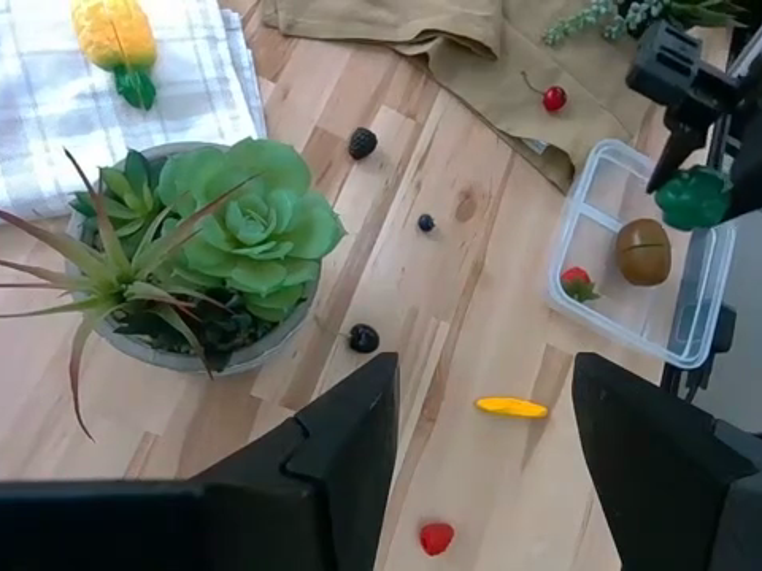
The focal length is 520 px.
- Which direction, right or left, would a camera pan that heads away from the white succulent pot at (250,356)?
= right
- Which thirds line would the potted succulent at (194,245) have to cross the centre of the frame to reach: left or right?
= right
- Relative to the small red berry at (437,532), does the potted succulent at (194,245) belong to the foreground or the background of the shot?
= the foreground
